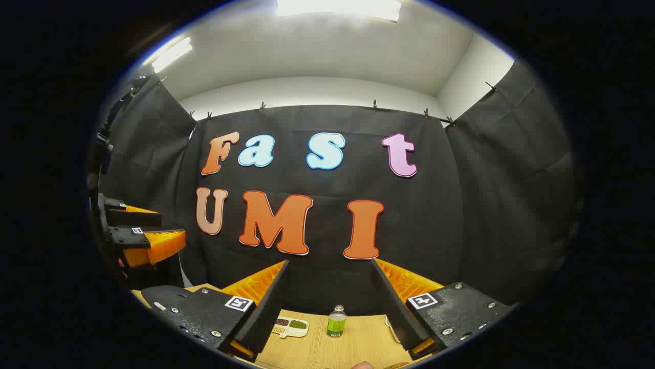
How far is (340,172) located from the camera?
79.3 cm

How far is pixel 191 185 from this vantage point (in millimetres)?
796

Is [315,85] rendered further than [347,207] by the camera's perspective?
Yes

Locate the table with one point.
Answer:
(358, 343)

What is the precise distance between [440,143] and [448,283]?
0.972 m

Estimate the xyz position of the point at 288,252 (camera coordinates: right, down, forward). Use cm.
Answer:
(-18.4, 33.5, 67.0)

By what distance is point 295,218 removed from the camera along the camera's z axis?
28.26 inches

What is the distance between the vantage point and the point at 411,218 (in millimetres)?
696

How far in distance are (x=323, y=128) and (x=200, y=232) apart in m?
1.015

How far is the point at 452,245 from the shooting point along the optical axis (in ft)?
2.024

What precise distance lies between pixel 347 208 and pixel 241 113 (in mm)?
1092

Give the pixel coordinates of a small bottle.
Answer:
(336,321)

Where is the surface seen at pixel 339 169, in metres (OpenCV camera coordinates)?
(0.047, -0.103, 0.800)

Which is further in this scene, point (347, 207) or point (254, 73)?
point (254, 73)

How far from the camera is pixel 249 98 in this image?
1.820 meters

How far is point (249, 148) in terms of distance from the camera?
85.1 cm

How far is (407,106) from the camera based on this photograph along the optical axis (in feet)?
6.163

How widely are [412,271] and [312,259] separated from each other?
482 mm

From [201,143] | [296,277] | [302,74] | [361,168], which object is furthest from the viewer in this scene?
[302,74]
